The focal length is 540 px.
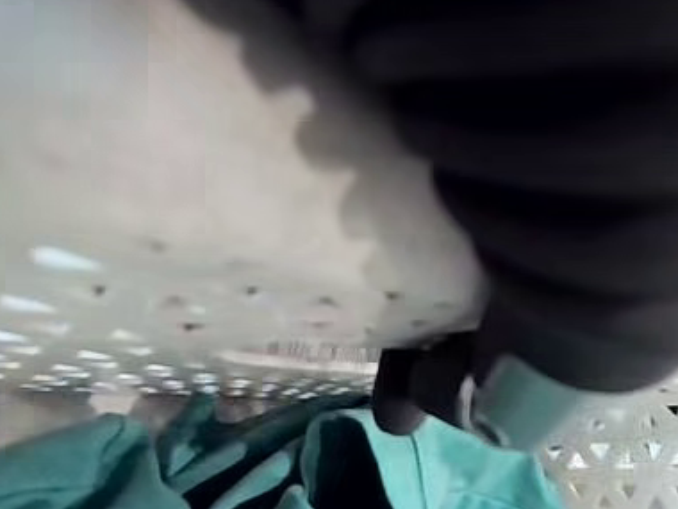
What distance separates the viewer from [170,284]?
0.206ft

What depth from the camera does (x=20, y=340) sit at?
0.083 metres

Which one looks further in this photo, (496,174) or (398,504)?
(398,504)

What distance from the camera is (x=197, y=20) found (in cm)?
4.1

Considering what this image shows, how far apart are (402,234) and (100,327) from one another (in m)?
0.048

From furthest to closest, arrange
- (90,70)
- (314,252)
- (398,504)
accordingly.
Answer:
1. (398,504)
2. (314,252)
3. (90,70)

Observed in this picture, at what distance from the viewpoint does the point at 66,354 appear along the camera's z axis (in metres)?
0.093

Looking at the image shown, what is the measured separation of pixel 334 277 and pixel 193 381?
7.3 cm

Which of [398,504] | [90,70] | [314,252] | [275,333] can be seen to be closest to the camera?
[90,70]

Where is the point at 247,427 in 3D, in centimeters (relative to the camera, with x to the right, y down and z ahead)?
(-2.5, 4.6, 13.8)

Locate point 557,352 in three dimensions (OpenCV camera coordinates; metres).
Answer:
(0.027, 0.012, 0.066)

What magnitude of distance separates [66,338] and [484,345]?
6.4 cm

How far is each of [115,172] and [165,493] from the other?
0.303 feet

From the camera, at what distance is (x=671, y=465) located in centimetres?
19.5

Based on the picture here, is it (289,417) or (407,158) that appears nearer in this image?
(407,158)

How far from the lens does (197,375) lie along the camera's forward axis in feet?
0.387

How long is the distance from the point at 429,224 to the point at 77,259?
0.038 meters

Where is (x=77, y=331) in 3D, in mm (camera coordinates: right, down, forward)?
(-39, 12, 80)

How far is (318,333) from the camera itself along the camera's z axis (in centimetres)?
8.5

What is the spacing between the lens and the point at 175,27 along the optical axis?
40 mm

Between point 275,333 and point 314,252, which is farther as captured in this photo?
point 275,333

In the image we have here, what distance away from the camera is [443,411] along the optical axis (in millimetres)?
93
